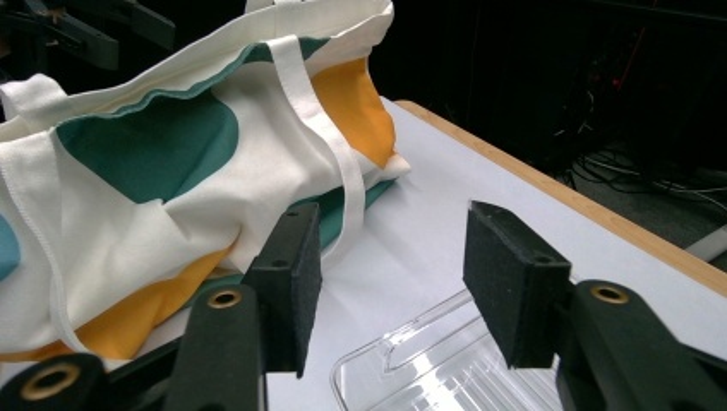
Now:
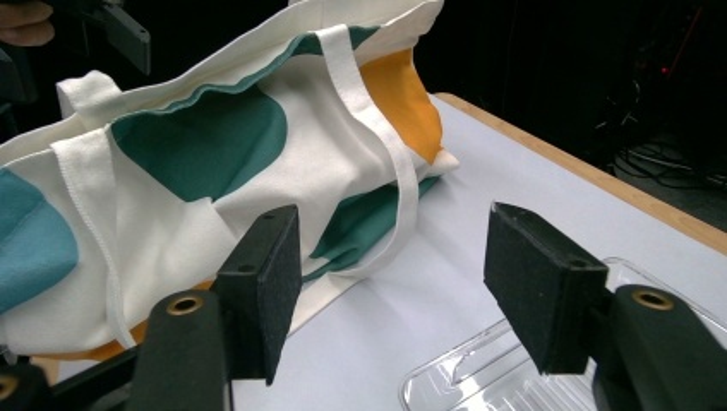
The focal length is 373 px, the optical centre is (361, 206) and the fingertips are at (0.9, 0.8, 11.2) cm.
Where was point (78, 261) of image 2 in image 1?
[19, 261]
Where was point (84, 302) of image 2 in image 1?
[27, 302]
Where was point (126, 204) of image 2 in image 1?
[73, 205]
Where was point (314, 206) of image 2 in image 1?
[264, 208]
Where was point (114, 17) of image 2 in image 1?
[68, 23]
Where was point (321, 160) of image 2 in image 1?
[272, 163]
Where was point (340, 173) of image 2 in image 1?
[290, 177]
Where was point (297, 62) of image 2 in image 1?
[251, 68]
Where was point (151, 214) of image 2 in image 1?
[101, 216]
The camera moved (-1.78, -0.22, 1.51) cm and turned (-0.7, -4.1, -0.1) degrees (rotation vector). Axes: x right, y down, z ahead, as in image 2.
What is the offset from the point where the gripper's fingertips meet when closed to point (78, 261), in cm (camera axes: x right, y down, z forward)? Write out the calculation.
In image 1: (19, 261)
Lens distortion: small
Corrected for the turn = (19, 261) rotated by (0.7, 4.1, 0.1) degrees = (66, 253)
Disparity in x = 66 − 78 = -12 px
Pixels from centre = 66 − 361 = -295 px
Depth = (focal length × move right − pixels from centre × move ahead) / disparity = (373 × (-1.78) − (-295) × 1.51) / (-12) = (-663.94 − (-445.45)) / (-12) = -218.49 / (-12) = 18.2 cm
Right of the camera ≈ -14.0 cm
Down from the camera ≈ 2.7 cm
Offset = (right, down, depth) − fingertips = (-14.0, 2.7, 18.2) − (0.9, 0.8, 11.2) = (-14.9, 1.9, 7.0) cm
Between the fingers? no
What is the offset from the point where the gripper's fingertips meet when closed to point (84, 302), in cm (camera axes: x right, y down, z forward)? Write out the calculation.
In image 1: (27, 302)
Lens distortion: small, but the point shifts too little to triangulate reliably
Depth ≈ 19.2 cm
Right of the camera ≈ -14.4 cm
Down from the camera ≈ 5.0 cm
Offset = (right, down, depth) − fingertips = (-14.4, 5.0, 19.2) − (0.9, 0.8, 11.2) = (-15.3, 4.2, 8.0) cm
Between the fingers? no
